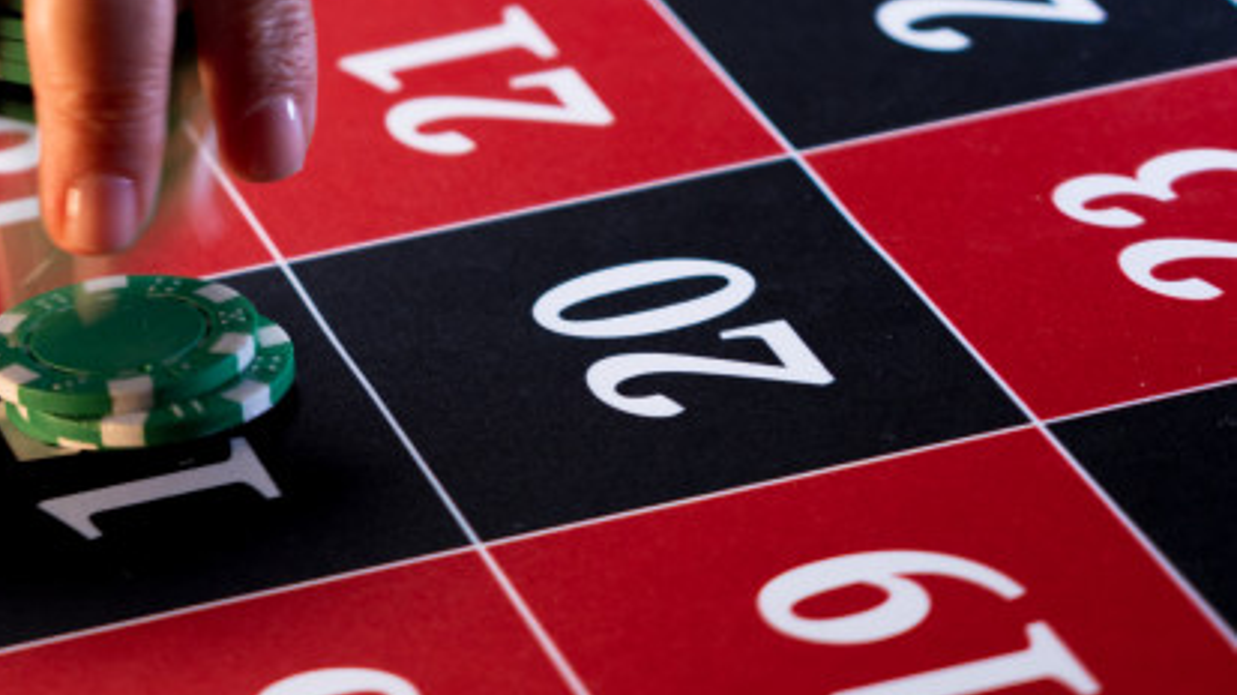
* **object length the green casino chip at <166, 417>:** 3.7 centimetres
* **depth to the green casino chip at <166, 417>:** 75.4 centimetres
